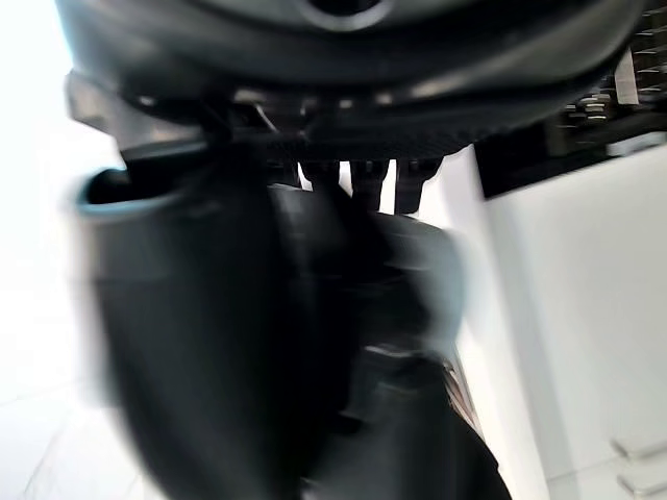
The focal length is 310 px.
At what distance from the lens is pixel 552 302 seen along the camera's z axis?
0.396 meters

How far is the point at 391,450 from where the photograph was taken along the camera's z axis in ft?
0.214

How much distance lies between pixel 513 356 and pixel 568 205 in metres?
0.198

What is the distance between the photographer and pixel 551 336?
1.309 feet

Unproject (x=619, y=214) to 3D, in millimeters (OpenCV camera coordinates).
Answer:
(351, -51, 390)

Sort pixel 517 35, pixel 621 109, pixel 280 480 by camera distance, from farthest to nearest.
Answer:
pixel 621 109, pixel 280 480, pixel 517 35

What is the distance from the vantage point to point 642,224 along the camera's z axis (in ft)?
1.284

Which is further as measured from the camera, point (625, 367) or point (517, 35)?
point (625, 367)

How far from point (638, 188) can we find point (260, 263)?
20.40 inches

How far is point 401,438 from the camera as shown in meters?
0.064

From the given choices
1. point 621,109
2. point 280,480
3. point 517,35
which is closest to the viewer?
point 517,35

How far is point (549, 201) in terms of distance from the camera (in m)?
0.387

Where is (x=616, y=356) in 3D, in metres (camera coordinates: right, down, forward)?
(0.360, 0.133, 0.403)

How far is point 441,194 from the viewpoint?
1.147ft

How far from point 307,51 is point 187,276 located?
0.038 m

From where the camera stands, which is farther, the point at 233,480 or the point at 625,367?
the point at 625,367

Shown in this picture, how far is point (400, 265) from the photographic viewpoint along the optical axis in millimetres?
78

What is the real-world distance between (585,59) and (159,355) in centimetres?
8.3

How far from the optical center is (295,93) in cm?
5.1

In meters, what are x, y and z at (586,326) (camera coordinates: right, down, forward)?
(0.316, 0.092, 0.399)

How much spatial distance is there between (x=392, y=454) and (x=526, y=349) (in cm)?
40.9

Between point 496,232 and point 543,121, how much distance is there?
147 mm

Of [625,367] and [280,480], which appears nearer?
[280,480]
